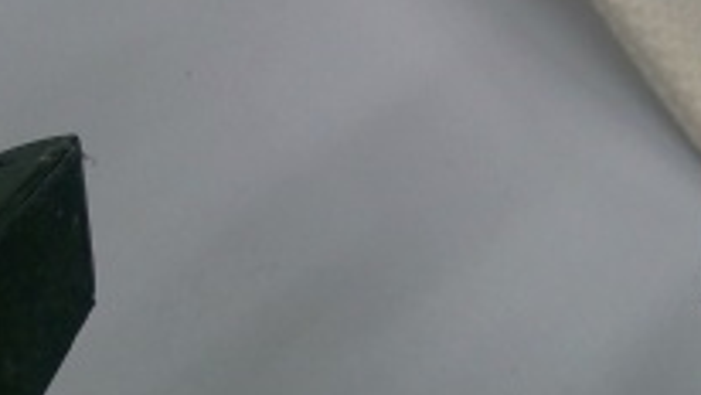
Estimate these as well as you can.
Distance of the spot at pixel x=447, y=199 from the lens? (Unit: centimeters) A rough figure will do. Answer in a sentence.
The distance between the camera and the spot at pixel x=447, y=199 comes out to 18 cm.
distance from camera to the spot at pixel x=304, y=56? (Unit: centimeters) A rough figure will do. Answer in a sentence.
The picture puts the spot at pixel x=304, y=56 at a depth of 19 cm.
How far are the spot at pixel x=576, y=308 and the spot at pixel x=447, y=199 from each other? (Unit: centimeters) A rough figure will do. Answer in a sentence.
The distance of the spot at pixel x=576, y=308 from the spot at pixel x=447, y=199 is about 4 cm.
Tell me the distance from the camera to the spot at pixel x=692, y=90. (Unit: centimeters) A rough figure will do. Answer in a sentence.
The spot at pixel x=692, y=90 lies at roughly 18 cm from the camera.
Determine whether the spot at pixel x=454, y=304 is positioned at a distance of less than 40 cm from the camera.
Yep.
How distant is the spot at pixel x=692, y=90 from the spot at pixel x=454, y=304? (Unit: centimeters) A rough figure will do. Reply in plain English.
Straight-line distance, the spot at pixel x=454, y=304 to the spot at pixel x=692, y=90: 8 cm.
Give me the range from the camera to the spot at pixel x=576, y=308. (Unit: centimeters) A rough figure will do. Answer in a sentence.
Measured from the camera, the spot at pixel x=576, y=308 is 17 cm away.
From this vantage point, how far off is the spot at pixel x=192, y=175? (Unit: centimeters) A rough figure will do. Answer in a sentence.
In camera coordinates, the spot at pixel x=192, y=175 has a depth of 18 cm.
